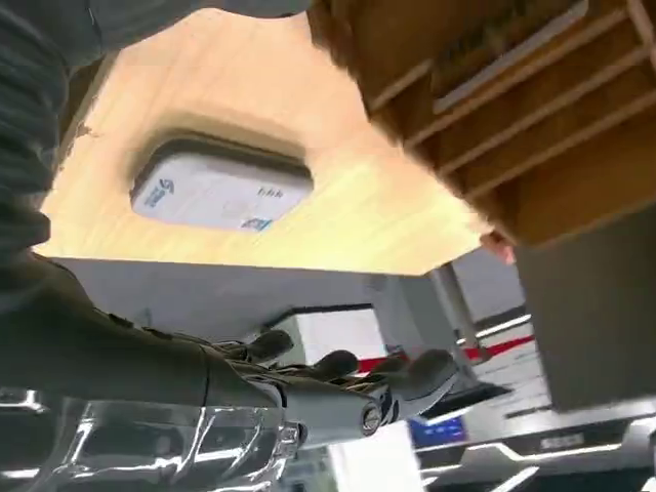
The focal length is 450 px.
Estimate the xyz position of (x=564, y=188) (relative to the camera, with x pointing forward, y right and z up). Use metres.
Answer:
(0.260, 0.142, 0.035)

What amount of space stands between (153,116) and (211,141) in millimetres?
49

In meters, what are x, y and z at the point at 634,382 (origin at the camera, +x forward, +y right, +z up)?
(0.288, 0.208, -0.093)

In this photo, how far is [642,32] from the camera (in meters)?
0.17

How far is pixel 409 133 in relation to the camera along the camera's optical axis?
0.21 m

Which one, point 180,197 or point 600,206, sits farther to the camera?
point 180,197

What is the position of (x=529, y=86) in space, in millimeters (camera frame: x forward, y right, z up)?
(207, 96, 76)

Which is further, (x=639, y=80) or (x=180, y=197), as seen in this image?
(x=180, y=197)

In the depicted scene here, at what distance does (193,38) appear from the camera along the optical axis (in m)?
0.24

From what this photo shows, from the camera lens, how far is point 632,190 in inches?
9.25

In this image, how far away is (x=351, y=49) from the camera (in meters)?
0.21

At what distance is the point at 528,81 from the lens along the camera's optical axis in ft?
0.68

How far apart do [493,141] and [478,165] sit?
2.9 centimetres

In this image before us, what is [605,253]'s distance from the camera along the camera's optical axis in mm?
323

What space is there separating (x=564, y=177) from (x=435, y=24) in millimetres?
137

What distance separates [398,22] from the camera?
193 mm

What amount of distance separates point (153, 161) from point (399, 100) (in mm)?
188

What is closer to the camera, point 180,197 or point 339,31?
point 339,31

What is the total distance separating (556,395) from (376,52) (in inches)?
11.07

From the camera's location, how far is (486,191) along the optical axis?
25.1 centimetres
